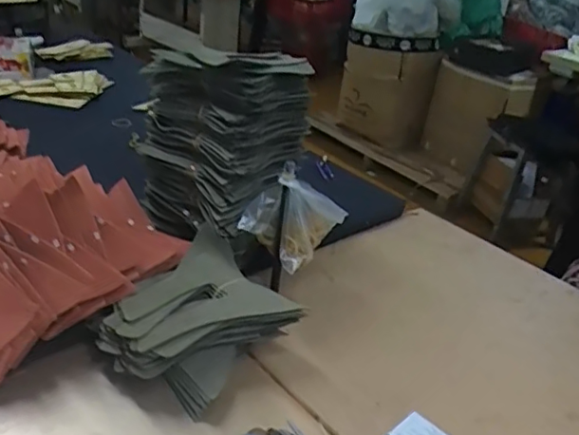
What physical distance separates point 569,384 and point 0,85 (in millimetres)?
1261

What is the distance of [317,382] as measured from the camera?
2.256 feet

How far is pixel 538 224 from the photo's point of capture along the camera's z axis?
2.38 meters

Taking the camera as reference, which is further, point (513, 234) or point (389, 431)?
point (513, 234)

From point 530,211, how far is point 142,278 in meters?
2.03

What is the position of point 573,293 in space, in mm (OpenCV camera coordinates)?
(447, 119, 901)

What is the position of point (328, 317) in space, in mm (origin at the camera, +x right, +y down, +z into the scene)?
(54, 137, 784)

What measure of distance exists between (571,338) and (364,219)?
0.37 metres

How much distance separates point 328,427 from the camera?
0.63 meters

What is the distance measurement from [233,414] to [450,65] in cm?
227.9

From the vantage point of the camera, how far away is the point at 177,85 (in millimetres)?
724

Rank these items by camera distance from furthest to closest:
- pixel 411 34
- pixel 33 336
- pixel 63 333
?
pixel 411 34 → pixel 63 333 → pixel 33 336

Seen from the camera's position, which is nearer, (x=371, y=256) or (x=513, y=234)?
(x=371, y=256)

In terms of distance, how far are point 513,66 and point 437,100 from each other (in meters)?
0.38

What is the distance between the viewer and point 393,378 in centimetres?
70.8

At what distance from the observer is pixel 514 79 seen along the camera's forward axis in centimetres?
253.0

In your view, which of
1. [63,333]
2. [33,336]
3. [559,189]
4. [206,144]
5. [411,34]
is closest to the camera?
[33,336]

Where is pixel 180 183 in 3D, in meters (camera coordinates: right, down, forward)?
(-0.151, -0.047, 0.794)

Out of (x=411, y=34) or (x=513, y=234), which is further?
(x=411, y=34)

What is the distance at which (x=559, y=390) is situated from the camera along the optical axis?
71.4cm

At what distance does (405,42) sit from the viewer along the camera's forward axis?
2689mm

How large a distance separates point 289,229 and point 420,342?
0.25 m

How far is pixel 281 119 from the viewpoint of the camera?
2.480 ft
